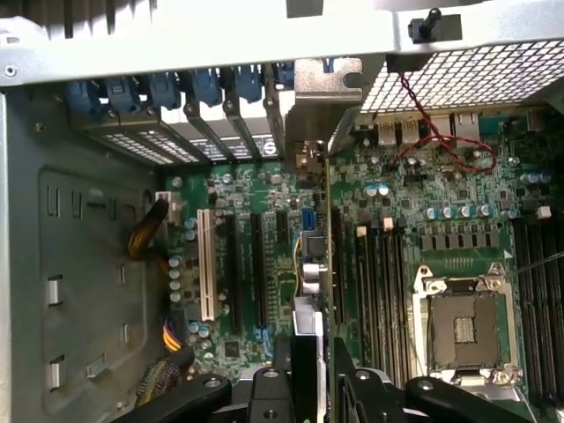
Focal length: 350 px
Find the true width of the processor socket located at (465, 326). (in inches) Around 3.1 inches, I'd say.
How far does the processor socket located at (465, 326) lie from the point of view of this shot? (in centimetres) Its depth is about 26.8 centimetres.
